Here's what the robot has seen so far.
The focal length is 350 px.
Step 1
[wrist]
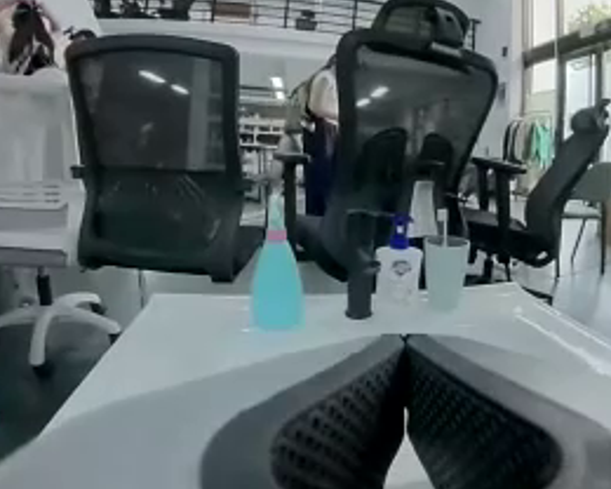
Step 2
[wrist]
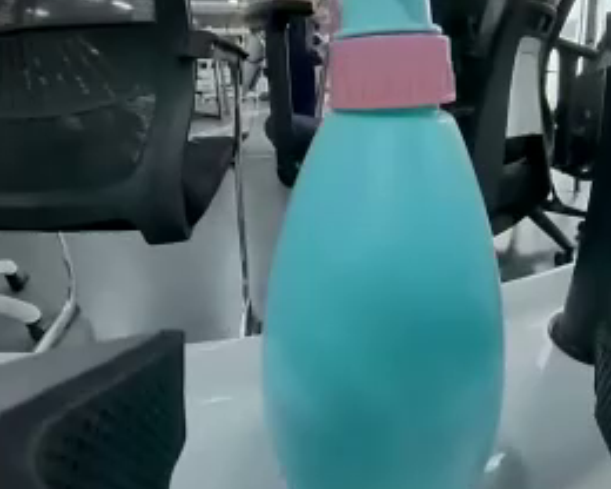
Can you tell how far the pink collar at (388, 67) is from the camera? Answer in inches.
around 2.9 in
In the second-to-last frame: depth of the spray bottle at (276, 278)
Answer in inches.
around 21.9 in
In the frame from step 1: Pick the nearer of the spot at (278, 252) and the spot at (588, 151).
the spot at (278, 252)
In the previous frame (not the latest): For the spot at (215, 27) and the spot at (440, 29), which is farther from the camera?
the spot at (215, 27)
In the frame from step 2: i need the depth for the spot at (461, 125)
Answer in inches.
around 18.4 in
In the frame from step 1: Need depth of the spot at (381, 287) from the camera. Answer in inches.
around 22.9 in
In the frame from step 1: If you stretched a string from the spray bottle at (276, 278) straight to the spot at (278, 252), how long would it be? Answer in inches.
around 1.5 in
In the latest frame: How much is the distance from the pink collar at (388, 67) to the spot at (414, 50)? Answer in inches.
around 0.4 in
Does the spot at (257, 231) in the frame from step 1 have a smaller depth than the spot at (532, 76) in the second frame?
no
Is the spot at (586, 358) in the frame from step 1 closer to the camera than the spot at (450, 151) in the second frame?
no
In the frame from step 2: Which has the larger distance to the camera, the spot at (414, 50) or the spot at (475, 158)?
the spot at (475, 158)
